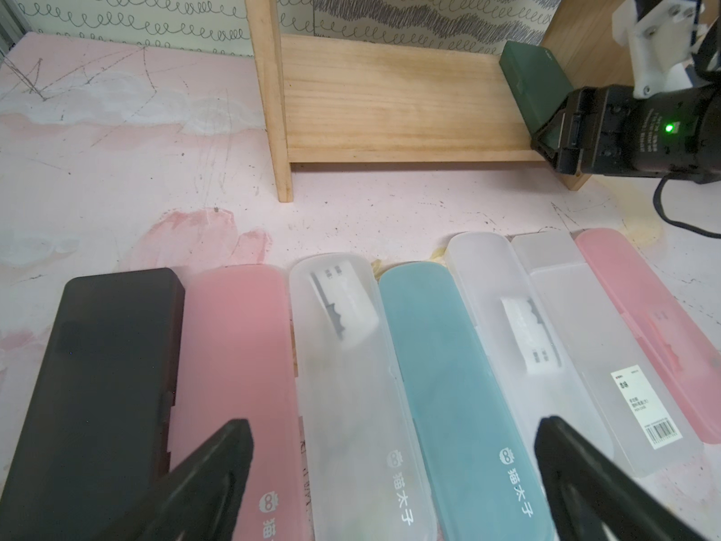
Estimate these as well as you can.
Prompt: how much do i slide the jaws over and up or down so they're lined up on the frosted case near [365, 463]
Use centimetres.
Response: Left 1.9 centimeters / down 11.4 centimeters

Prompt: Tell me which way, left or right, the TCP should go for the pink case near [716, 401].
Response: Right

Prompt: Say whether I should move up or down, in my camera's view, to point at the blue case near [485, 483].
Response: Down

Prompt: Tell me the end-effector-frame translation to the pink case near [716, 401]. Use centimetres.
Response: Right 29.8 centimeters / down 14.4 centimeters / forward 13.3 centimeters

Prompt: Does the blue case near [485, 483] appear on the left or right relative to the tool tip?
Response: Right

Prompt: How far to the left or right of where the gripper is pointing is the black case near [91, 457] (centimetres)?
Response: Left 17.5 centimeters

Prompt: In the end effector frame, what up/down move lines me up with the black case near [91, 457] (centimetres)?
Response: Down 8.5 centimeters

